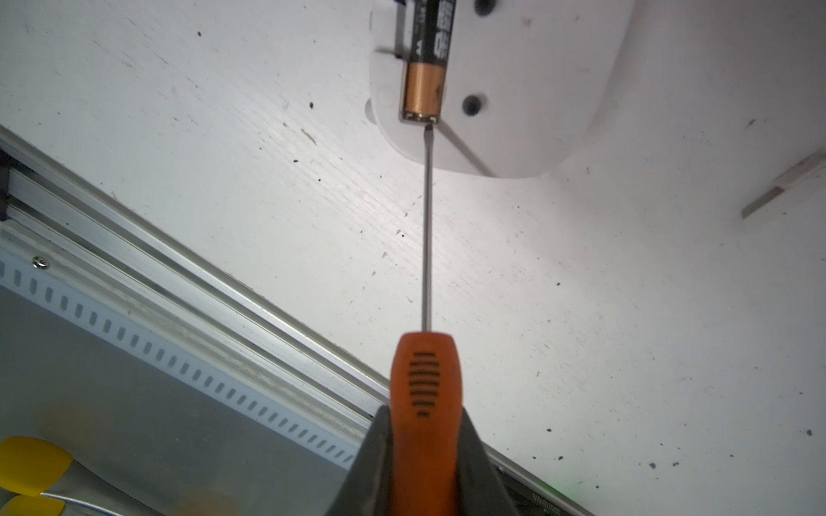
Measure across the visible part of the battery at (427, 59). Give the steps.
Actual size ≈ 1.4 cm
Opposite edges: (410, 57), (447, 62)
Apparent size = √((447 − 410)² + (62 − 57)²) = 37 px
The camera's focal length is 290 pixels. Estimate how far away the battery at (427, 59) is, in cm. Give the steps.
Depth = focal length × actual size / apparent size = 290 × 1.4 / 37 = 11.0 cm
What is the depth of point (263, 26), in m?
0.138
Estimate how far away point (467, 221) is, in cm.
17.4
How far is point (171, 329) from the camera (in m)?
0.240
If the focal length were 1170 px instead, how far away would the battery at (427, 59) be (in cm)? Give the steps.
Depth = focal length × actual size / apparent size = 1170 × 1.4 / 37 = 44.3 cm
